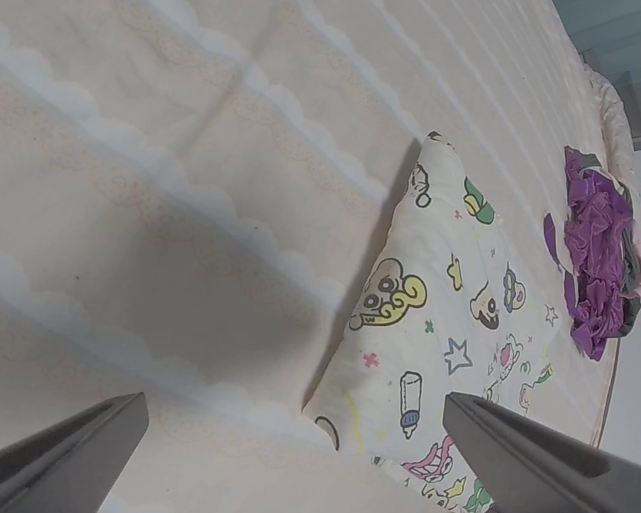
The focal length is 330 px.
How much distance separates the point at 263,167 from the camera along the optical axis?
0.549 feet

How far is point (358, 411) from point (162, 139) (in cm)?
16.0

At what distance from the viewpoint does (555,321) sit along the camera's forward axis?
13.34 inches

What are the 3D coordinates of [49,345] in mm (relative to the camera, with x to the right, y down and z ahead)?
(-109, 38, 104)

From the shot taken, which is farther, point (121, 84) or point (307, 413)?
point (307, 413)

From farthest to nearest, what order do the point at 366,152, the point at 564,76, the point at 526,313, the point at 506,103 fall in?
the point at 564,76 > the point at 506,103 > the point at 526,313 > the point at 366,152

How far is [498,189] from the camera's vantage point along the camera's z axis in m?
0.333

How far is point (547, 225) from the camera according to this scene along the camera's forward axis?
0.420 metres

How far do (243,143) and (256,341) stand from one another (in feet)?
0.335

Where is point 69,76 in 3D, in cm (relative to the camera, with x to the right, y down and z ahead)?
(-11.2, -8.1, 10.9)

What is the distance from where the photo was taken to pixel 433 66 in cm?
27.3

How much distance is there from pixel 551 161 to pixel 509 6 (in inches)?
11.87

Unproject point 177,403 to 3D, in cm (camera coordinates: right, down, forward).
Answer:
(-6.5, 6.9, 13.6)

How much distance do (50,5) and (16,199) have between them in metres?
0.099

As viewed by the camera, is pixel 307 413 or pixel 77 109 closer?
pixel 77 109

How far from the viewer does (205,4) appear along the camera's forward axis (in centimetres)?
14.7

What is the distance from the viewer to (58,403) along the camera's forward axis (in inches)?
4.15

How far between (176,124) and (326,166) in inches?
3.54

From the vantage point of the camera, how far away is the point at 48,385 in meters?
0.103

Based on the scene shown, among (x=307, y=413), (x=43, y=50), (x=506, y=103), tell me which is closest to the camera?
(x=43, y=50)

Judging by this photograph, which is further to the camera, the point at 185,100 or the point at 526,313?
the point at 526,313

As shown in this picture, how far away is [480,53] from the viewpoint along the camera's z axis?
1.130 ft

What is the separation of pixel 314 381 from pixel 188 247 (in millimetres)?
103
